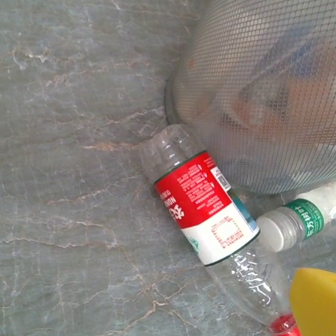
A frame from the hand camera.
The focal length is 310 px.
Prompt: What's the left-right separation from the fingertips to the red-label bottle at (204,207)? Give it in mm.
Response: right 57 millimetres

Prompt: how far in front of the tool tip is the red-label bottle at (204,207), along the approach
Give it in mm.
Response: 158 millimetres

